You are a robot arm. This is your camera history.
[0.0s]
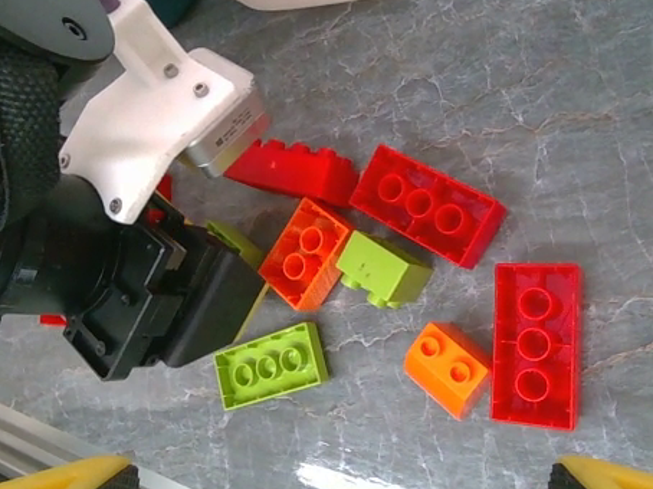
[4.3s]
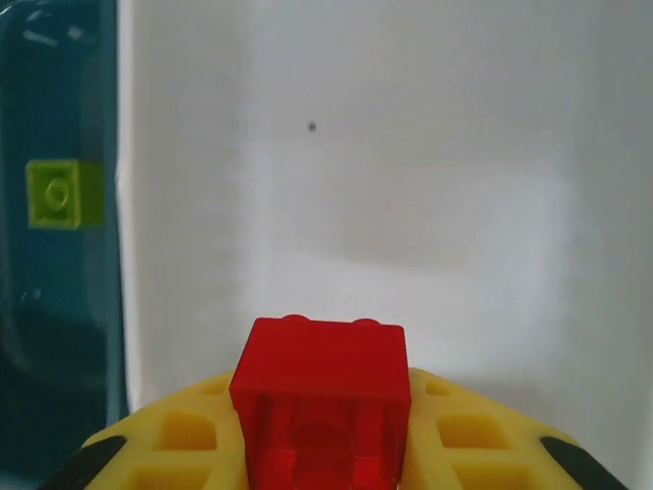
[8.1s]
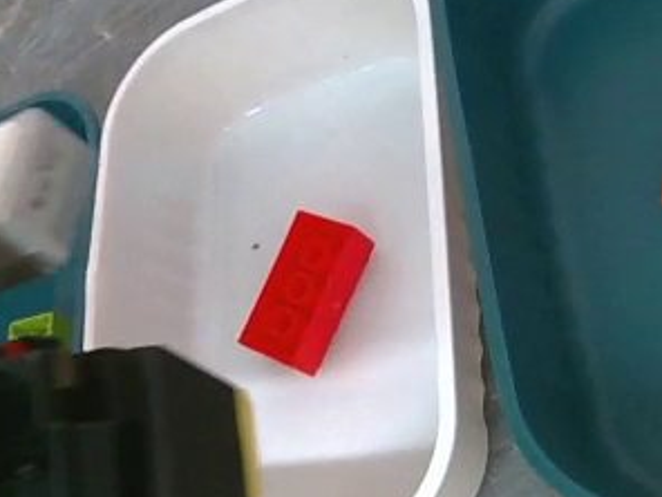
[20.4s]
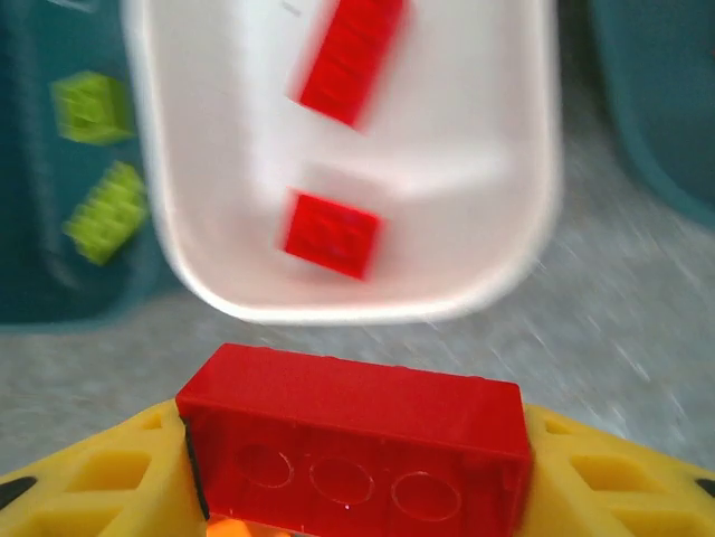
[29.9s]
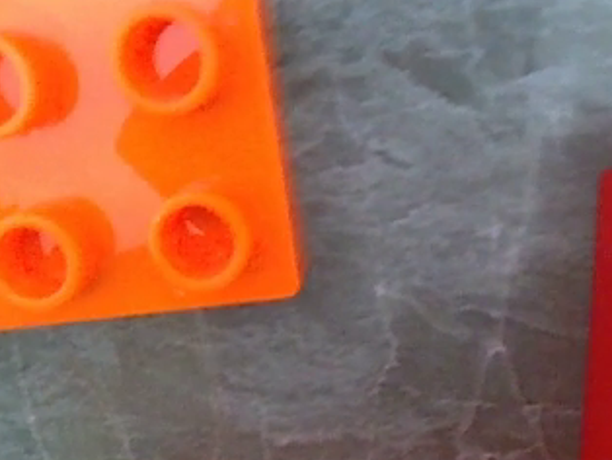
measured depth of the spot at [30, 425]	9 cm.
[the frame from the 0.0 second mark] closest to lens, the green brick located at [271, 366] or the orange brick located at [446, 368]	The orange brick.
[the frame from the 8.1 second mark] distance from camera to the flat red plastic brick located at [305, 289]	37 cm.
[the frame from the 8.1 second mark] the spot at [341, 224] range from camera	37 cm.
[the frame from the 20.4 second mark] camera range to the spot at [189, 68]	20 cm.
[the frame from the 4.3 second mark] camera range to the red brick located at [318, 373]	7 cm.
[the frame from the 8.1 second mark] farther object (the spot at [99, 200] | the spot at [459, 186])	The spot at [99, 200].
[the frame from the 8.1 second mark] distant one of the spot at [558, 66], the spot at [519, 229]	The spot at [558, 66].
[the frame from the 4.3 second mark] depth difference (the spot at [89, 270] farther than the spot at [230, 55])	6 cm.
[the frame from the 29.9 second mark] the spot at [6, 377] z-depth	9 cm.
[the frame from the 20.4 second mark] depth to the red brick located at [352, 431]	7 cm.
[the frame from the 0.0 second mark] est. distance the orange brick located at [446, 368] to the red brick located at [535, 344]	4 cm.
